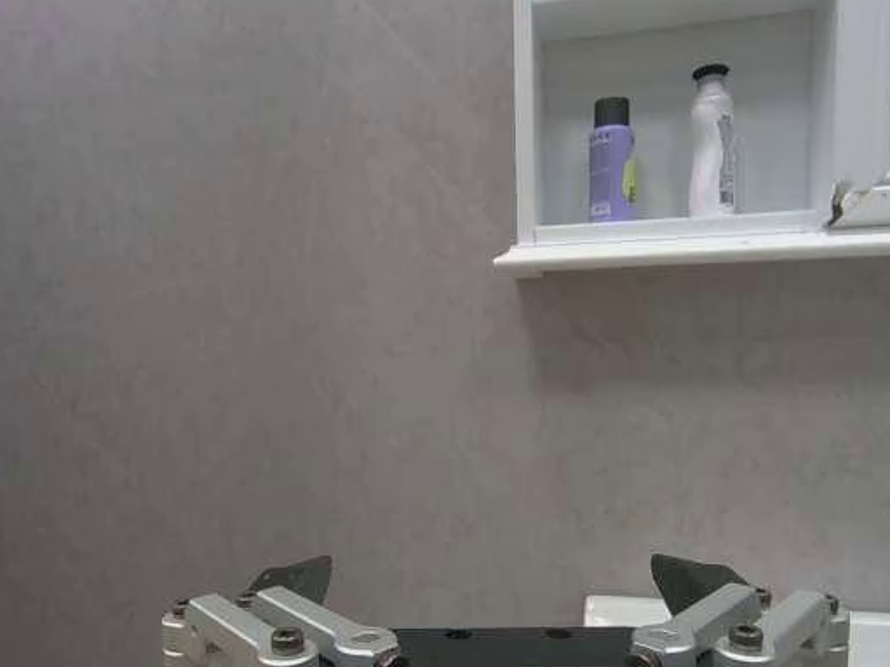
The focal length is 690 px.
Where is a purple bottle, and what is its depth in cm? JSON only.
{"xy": [612, 140], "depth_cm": 56.6}
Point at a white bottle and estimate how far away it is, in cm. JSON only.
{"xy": [711, 114], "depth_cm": 55.5}
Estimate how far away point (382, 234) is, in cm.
70.0
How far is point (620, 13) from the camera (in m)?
0.56
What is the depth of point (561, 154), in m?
0.65
